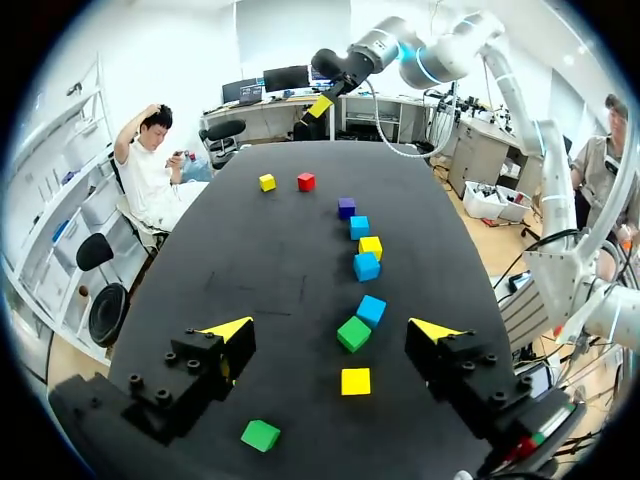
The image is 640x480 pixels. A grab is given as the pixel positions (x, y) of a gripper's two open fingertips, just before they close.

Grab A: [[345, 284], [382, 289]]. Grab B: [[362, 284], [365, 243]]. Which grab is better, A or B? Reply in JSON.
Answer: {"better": "B", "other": "slips"}

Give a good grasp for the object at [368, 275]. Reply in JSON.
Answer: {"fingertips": [[348, 258], [385, 265]]}

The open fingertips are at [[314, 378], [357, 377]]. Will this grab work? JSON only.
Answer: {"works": false, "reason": "finger_hits_object"}

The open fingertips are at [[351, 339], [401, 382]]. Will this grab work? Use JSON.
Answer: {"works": false, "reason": "misses"}

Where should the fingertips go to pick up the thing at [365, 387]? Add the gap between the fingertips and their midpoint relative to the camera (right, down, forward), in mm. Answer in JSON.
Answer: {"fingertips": [[332, 383], [375, 381]], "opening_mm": 51, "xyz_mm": [29, 162, 207]}

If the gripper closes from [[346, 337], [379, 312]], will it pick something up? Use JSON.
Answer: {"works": false, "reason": "too_narrow"}

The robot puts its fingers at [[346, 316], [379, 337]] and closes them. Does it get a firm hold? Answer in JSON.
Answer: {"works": true}

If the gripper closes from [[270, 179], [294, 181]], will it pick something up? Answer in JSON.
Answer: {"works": false, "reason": "misses"}

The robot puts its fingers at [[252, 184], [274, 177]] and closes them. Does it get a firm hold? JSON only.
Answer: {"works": false, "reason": "misses"}

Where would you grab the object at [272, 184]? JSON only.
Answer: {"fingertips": [[257, 185], [280, 186]]}

